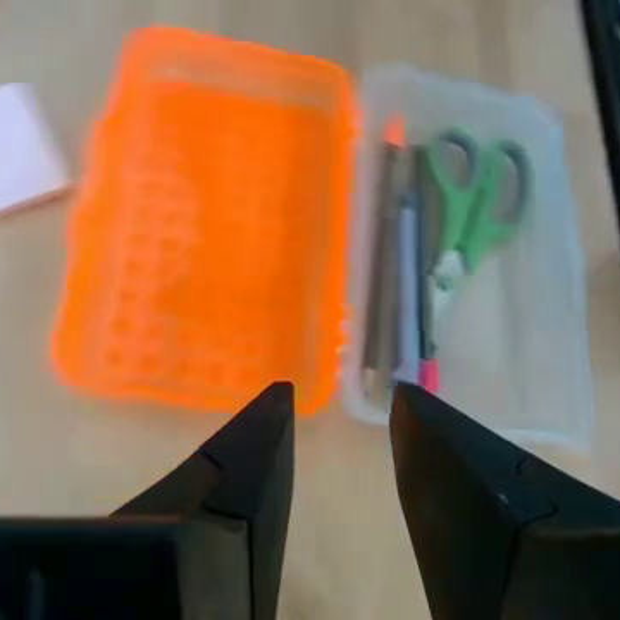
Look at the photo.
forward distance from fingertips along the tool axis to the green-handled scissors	26.7 centimetres
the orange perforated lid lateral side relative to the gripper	Left
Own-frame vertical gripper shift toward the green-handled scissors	Up
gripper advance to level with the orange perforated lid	21.4 centimetres
